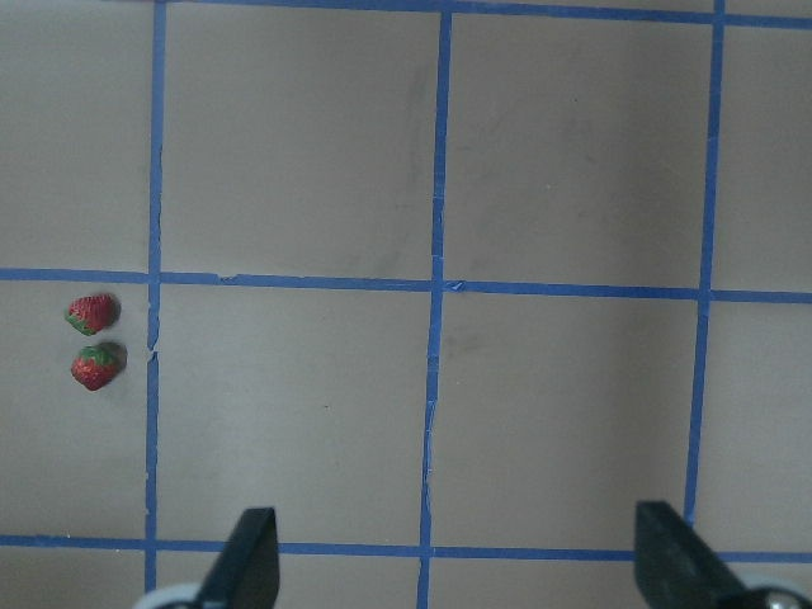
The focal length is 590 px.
Planning a pinch grasp on the strawberry near [89, 314]: how wide is it? Reply in plain English. -> About 1.1 inches across.
Check the length of the strawberry near [89, 314]. Reply in plain English. -> 1.6 inches, roughly.
Depth to the strawberry near [89, 314], please. Reply in plain English. -> Roughly 18.8 inches from the viewpoint.
